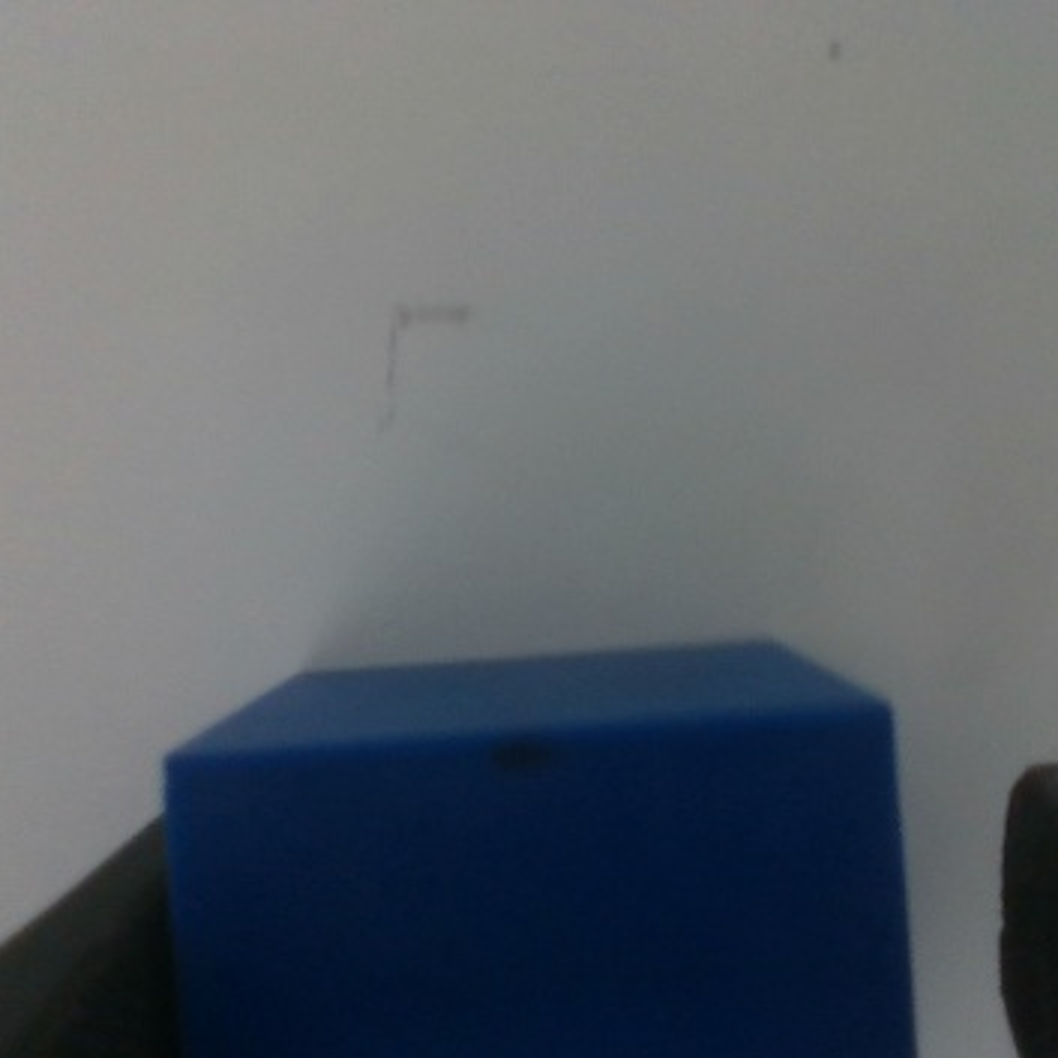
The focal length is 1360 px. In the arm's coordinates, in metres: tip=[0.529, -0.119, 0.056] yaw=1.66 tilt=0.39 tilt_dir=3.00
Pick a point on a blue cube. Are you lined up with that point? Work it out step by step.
Blue cube: at (543, 873)
Spot straight below the gripper: (643, 893)
Error right in the image ≈ -0.009 m
Error up in the image ≈ 0.008 m
Image right, in the arm's axes = (cos(yaw), sin(yaw)) = (cos(1.66), sin(1.66)) = (-0.089, 0.996)
Image up, in the arm's axes = (-sin(yaw), cos(yaw)) = (-0.996, -0.089)
Move = error right * image right + error up * image up = -0.009 * (-0.089, 0.996) + 0.008 * (-0.996, -0.089) = (-0.007, -0.010) m
Target = tip + move = (0.529, -0.119) + (-0.007, -0.010) = (0.522, -0.129) m
Distance to move = sqrt((-0.007)^2 + (-0.010)^2) = 0.012 m
Lined up (within 0.02 m)? 0.012 < 0.02, so yes
